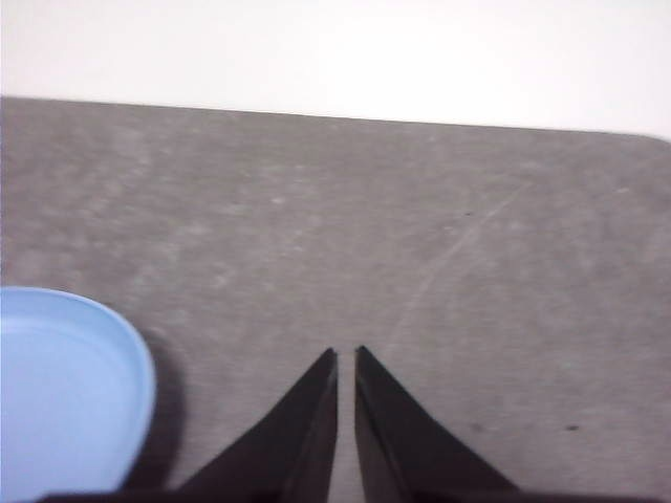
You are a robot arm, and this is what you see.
The gripper's vertical error to the blue plate at pixel (x=63, y=393), expressed in its own frame, is 9.3 cm down.
The lateral offset of the blue plate at pixel (x=63, y=393) from the gripper fingertips is 15.2 cm to the left.
The fingertips would come level with the blue plate at pixel (x=63, y=393) after a forward move of 10.7 cm.
